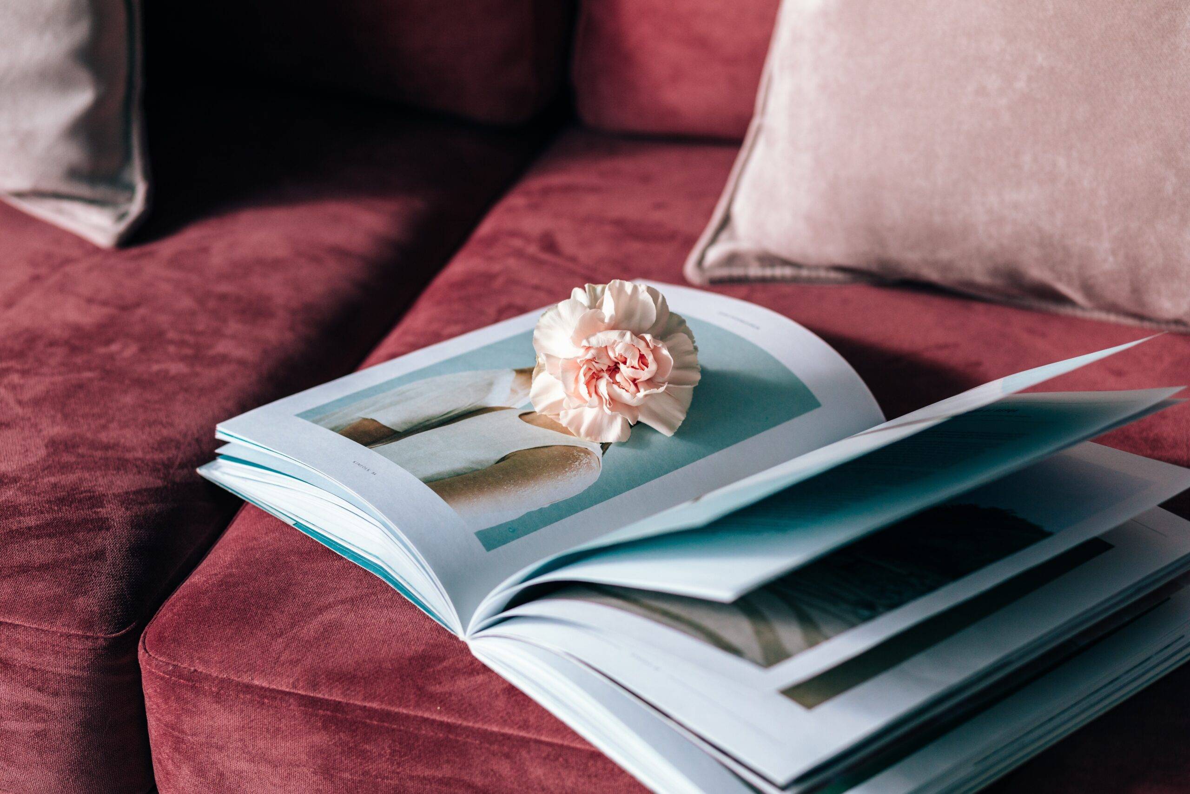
* **depth of the surface at (658,359):** 0.512 meters
* **camera-to-pink carnation flower at (614,362) distance:** 0.507 meters
* **Distance (the surface at (239,340), the pink carnation flower at (614,362)):** 0.274 meters
* **the surface at (508,619) camera distance:** 0.462 meters
